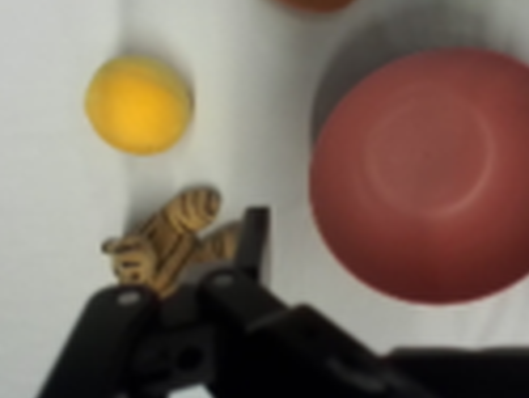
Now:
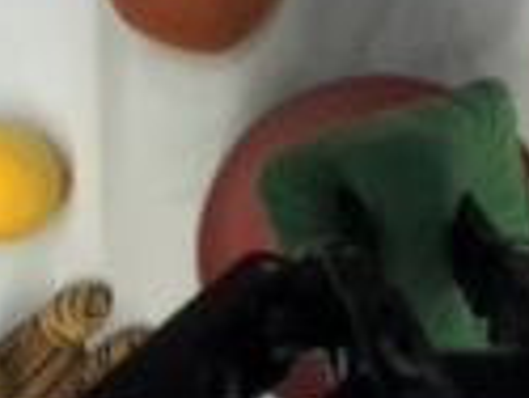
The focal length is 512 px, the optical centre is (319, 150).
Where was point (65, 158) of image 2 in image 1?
[188, 88]
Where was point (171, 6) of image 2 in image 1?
out of view
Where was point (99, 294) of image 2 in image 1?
[214, 197]
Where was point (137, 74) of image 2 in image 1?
[251, 22]
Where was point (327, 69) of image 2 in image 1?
[410, 28]
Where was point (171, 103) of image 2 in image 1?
[278, 48]
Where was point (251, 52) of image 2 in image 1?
[348, 10]
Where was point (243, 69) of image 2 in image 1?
[339, 23]
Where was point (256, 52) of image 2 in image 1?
[351, 10]
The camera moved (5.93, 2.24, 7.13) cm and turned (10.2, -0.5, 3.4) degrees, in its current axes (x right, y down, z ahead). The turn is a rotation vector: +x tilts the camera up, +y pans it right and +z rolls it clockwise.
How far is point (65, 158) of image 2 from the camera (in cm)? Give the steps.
Same point in image 1: (188, 88)
Lens distortion: small
Without the rotation = (188, 88) rotated by (-10.2, 0.5, -3.4) degrees = (193, 187)
Shift in x = 193 − 65 = 128 px
Pixels from centre = 193 − 319 = -126 px
Depth = (focal length × move right − pixels from centre × move ahead) / shift = (512 × 5.93 − (-126) × 7.13) / 128 = (3036.16 − (-898.38)) / 128 = 3934.54 / 128 = 30.7 cm
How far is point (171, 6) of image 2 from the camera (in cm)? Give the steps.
Same point in image 1: out of view, so can't triangulate
Depth ≈ 24.0 cm
